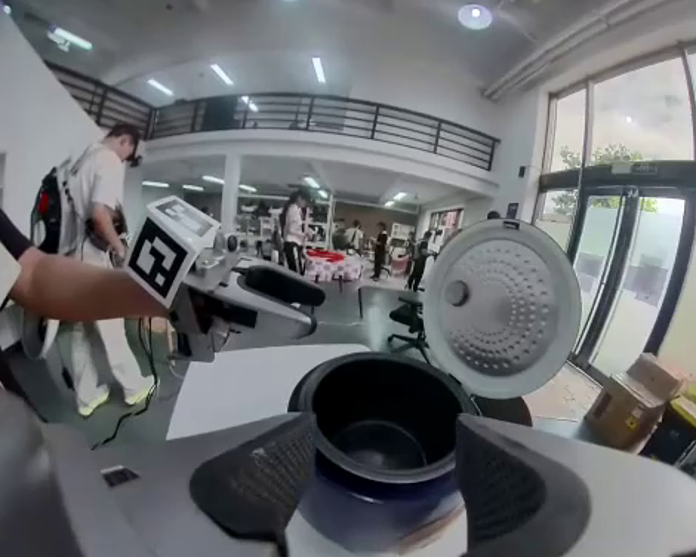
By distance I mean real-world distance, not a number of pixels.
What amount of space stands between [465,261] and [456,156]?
5.447m

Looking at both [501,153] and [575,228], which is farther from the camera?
[501,153]

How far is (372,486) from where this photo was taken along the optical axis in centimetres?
16.5

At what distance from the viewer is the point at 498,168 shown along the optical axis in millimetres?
4234

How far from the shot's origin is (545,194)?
10.246ft

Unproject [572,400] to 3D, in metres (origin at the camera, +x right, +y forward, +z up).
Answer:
(2.280, 1.403, -1.210)

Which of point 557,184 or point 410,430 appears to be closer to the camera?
point 410,430

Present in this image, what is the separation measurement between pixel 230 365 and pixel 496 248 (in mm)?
791

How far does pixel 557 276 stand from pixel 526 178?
4.731 m

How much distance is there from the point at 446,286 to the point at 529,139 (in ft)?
16.851

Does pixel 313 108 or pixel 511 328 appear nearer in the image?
pixel 511 328

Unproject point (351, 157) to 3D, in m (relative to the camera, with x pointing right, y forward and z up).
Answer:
(0.025, 4.536, 2.539)

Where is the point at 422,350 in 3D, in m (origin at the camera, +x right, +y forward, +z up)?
(0.760, 2.135, -0.734)

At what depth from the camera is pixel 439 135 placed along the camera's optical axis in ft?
14.351

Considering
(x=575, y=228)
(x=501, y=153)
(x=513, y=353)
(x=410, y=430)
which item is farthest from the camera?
(x=501, y=153)

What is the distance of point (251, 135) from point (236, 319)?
5799mm

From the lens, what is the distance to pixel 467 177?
435.1 cm

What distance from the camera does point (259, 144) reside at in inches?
182.34

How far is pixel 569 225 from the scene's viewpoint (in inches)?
100.08

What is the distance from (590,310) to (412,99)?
5.303m

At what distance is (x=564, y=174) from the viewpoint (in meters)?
2.629

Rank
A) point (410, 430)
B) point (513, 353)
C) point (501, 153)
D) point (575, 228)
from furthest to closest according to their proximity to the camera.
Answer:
point (501, 153)
point (575, 228)
point (410, 430)
point (513, 353)

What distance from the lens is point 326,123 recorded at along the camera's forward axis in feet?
15.058
